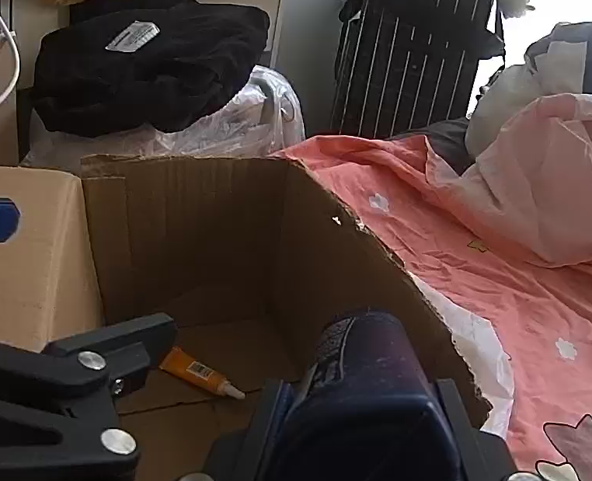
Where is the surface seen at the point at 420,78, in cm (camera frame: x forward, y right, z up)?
(93.7, 25.2, 34.2)

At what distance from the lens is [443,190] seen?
60.9 cm

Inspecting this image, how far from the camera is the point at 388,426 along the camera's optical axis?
7.4cm

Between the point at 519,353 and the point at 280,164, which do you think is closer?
the point at 280,164

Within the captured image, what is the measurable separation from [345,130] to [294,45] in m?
0.259

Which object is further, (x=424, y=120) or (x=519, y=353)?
(x=424, y=120)

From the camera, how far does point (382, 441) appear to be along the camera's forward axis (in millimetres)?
75

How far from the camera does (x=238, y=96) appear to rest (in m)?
0.549

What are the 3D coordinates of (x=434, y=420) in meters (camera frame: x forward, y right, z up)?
(0.074, 0.023, -0.030)

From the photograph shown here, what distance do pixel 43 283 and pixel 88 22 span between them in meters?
0.386

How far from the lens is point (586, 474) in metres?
0.306

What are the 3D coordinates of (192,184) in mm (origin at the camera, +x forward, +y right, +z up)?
(340, -75, 41)

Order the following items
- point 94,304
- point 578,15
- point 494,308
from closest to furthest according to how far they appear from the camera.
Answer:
point 94,304
point 494,308
point 578,15

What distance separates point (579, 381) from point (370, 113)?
0.767 m

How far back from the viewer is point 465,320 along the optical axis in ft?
1.346

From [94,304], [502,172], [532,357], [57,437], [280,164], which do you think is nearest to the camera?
[57,437]

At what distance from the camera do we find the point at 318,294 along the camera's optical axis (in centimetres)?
33.1

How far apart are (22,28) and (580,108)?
704 millimetres

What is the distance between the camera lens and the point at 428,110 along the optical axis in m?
0.965

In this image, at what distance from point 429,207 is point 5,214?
53.0 cm

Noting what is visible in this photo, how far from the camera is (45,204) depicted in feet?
0.832

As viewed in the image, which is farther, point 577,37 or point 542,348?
point 577,37

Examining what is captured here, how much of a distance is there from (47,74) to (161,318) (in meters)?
0.418
